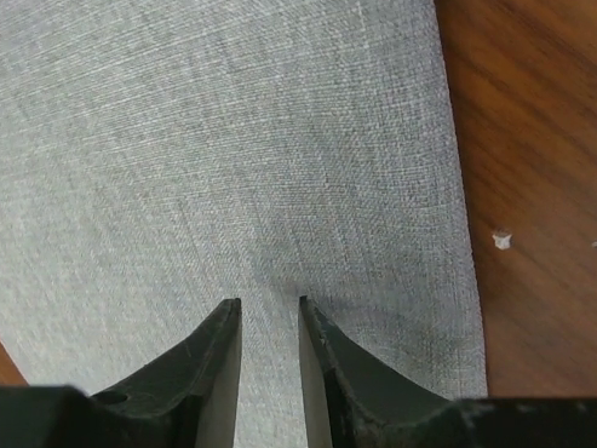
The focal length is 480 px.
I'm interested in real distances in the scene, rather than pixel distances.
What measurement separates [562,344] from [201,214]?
113 mm

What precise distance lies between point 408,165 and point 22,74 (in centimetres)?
12.9

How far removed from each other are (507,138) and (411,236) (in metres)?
0.035

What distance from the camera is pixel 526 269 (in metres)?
0.128

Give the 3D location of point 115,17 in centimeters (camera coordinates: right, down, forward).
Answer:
(-5.2, -5.8, 13.4)

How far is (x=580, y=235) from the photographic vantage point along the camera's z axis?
0.120m

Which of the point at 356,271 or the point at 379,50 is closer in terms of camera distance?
the point at 379,50

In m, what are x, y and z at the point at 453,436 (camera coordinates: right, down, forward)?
(0.011, 0.015, 0.034)

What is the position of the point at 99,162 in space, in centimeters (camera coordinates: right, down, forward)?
(-6.8, -2.1, 16.1)

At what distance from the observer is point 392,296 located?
0.143 metres

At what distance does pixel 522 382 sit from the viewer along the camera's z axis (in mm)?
144

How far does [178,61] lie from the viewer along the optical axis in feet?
0.438

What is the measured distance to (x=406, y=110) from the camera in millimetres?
119

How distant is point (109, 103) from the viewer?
5.83 inches

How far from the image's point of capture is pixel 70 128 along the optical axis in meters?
0.159

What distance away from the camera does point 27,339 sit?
0.235 m

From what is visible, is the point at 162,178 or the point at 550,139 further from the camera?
the point at 162,178

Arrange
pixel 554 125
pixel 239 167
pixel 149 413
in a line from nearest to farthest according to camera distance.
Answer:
pixel 149 413 → pixel 554 125 → pixel 239 167

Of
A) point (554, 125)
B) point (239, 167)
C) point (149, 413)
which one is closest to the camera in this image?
point (149, 413)

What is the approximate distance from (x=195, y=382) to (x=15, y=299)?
185mm

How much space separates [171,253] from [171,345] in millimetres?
47

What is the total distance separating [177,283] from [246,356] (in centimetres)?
3.8

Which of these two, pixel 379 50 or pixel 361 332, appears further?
pixel 361 332
